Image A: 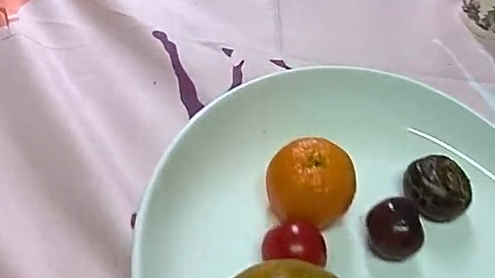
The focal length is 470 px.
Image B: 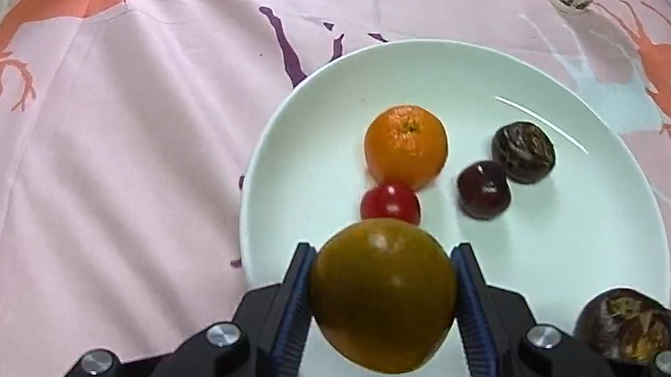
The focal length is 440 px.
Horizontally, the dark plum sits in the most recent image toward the right.
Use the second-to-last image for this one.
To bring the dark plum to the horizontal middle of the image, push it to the left.
